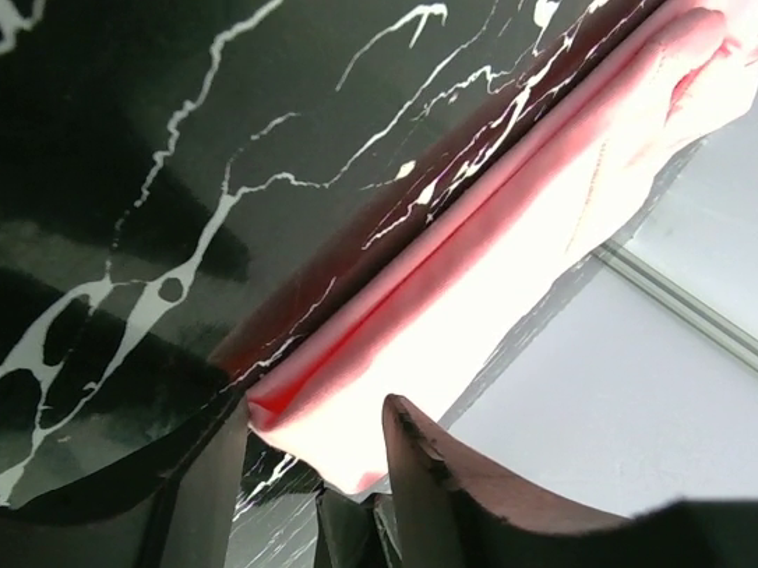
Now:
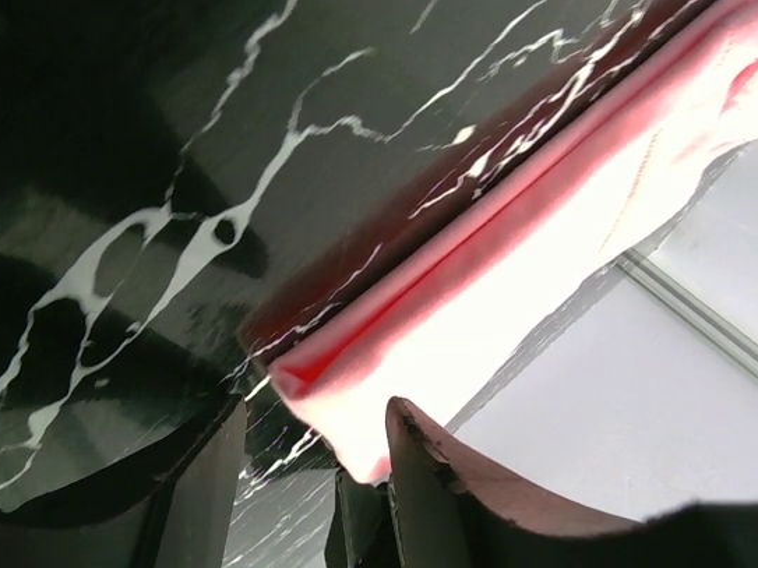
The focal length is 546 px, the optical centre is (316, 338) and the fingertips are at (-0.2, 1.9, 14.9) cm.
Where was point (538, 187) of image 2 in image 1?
[488, 208]
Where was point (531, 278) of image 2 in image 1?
[495, 289]
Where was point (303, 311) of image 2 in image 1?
[265, 347]
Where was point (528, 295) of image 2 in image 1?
[496, 303]
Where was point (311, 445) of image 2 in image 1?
[293, 466]
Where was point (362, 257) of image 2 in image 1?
[318, 291]
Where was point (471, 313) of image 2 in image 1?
[436, 329]
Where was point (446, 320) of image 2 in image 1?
[410, 339]
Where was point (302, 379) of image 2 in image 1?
[271, 410]
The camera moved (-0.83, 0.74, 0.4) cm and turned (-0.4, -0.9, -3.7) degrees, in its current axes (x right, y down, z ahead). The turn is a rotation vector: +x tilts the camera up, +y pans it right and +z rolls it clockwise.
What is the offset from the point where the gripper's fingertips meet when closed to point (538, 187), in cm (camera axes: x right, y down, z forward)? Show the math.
Same point in image 1: (488, 208)
Lens distortion: small
Without the rotation = (488, 208) rotated by (0.4, 0.9, 3.7) degrees = (506, 215)
Shift in x = 506 - 538 = -32 px
Pixels from centre = 506 - 316 = 190 px
Depth = (focal length · move right - pixels from centre · move ahead) / shift = (546 · (-0.83) - 190 · 0.4) / (-32) = (-453.18 - 76) / (-32) = -529.18 / (-32) = 16.5 cm
Right of the camera = (x - centre x) · depth / focal length = (538 - 316) · 16.5 / 546 = 6.7 cm
Down from the camera = (y - centre y) · depth / focal length = (187 - 338) · 16.5 / 546 = -4.6 cm
From the fingertips = (right, down, depth) - fingertips = (6.7, -4.6, 16.5) - (-0.2, 1.9, 14.9) = (6.9, -6.5, 1.6) cm
Between the fingers? no
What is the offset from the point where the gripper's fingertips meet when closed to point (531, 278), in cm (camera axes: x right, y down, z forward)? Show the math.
Same point in image 1: (495, 289)
Lens distortion: small
Without the rotation = (495, 289) rotated by (0.4, 0.9, 3.7) degrees = (508, 297)
Shift in x = 508 - 531 = -23 px
Pixels from centre = 508 - 316 = 192 px
Depth = (focal length · move right - pixels from centre · move ahead) / shift = (546 · (-0.83) - 192 · 0.4) / (-23) = (-453.18 - 76.8) / (-23) = -529.98 / (-23) = 23.0 cm
Right of the camera = (x - centre x) · depth / focal length = (531 - 316) · 23.0 / 546 = 9.1 cm
Down from the camera = (y - centre y) · depth / focal length = (278 - 338) · 23.0 / 546 = -2.5 cm
From the fingertips = (right, down, depth) - fingertips = (9.1, -2.5, 23.0) - (-0.2, 1.9, 14.9) = (9.3, -4.4, 8.1) cm
Between the fingers? no
